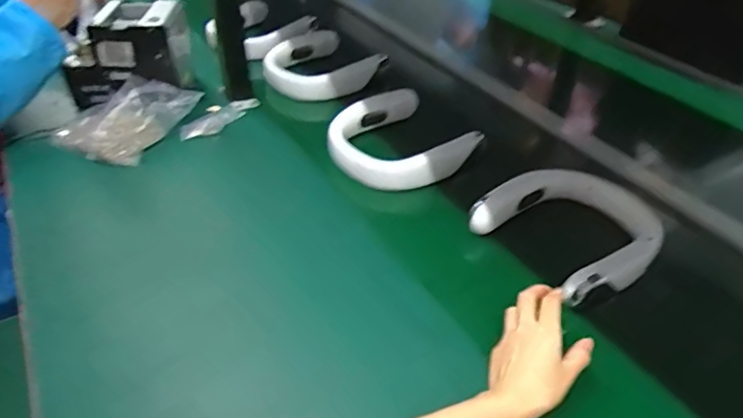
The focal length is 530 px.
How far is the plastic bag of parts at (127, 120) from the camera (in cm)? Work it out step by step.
Opposite edges: (51, 141), (203, 93)
Real size ≈ 24.3 cm
Size in pixels = sqrt((203 - 51)^2 + (141 - 93)^2) = 159 px
Distance from the camera = focal length * real size / size in pixels = 530 * 24.3 / 159 = 81.0 cm
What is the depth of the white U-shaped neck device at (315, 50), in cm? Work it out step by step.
Opposite edges: (266, 81), (387, 56)
Real size ≈ 23.6 cm
Size in pixels = sqrt((387 - 266)^2 + (81 - 56)^2) = 124 px
Distance from the camera = focal length * real size / size in pixels = 530 * 23.6 / 124 = 100.9 cm
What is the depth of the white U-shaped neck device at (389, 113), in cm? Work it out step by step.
Opposite edges: (326, 137), (484, 137)
Real size ≈ 24.2 cm
Size in pixels = 484 - 326 = 158 px
Distance from the camera = focal length * real size / size in pixels = 530 * 24.2 / 158 = 81.2 cm
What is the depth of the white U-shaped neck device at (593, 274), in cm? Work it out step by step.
Opposite edges: (509, 180), (640, 277)
Real size ≈ 20.6 cm
Size in pixels = sqrt((640 - 509)^2 + (277 - 180)^2) = 163 px
Distance from the camera = focal length * real size / size in pixels = 530 * 20.6 / 163 = 67.0 cm
